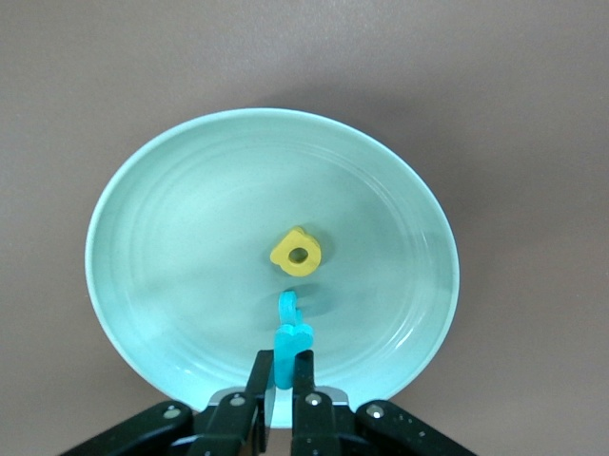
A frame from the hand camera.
Measured in 3D, the distance from the yellow letter at [298, 254] to the plain mint-green plate at [170, 190] is 7.6 centimeters.
In this photo, of the teal letter at [288, 334] and the yellow letter at [298, 254], the one closer to the camera is the teal letter.
Checking pixel [394, 368] against the plain mint-green plate at [170, 190], the one with less depth is the plain mint-green plate at [170, 190].
Measured from the camera, pixel [190, 61] is 17.4 centimeters away.
From the viewpoint of this photo, pixel [158, 38] is 17.1 centimeters away.
